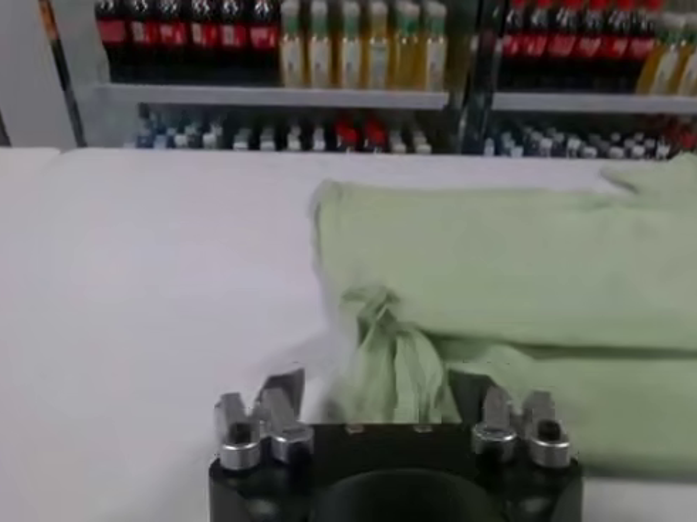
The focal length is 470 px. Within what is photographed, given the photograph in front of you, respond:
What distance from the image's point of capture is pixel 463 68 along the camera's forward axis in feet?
3.706

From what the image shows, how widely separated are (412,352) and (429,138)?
1.161m

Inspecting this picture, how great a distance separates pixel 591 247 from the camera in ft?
1.334

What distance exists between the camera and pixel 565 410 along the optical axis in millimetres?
255

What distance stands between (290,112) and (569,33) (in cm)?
78.7

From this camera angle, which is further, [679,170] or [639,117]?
[639,117]

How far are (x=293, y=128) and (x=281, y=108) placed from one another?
0.312 ft

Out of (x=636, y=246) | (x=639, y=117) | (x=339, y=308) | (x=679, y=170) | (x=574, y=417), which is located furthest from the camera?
(x=639, y=117)

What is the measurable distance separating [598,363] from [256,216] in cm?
29.9

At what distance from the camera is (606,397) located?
10.33 inches

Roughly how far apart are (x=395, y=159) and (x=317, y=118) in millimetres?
921

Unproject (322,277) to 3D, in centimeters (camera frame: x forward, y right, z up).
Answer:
(35.5, -1.9, -1.2)

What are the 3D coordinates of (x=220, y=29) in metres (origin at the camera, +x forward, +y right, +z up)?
(1.130, -0.307, 0.557)

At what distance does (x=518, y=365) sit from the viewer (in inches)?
11.14

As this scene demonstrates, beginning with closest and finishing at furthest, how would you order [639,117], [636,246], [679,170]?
[636,246] → [679,170] → [639,117]

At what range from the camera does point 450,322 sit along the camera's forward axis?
309 mm

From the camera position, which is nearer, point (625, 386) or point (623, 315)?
point (625, 386)

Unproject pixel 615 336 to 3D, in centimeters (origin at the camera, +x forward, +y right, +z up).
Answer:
(30.3, 17.5, -5.0)

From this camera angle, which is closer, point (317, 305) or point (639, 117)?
point (317, 305)

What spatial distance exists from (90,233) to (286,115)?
111.8 centimetres

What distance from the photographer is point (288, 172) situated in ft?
1.705

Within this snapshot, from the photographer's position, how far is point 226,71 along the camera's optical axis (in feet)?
3.900

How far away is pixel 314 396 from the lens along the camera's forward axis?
0.259m
